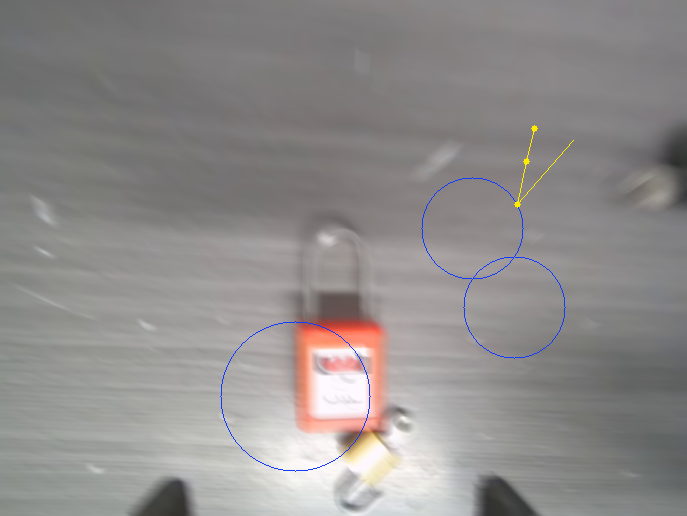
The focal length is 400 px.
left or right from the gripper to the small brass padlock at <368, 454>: right
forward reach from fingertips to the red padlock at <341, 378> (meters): 0.084
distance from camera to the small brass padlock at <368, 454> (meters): 0.199
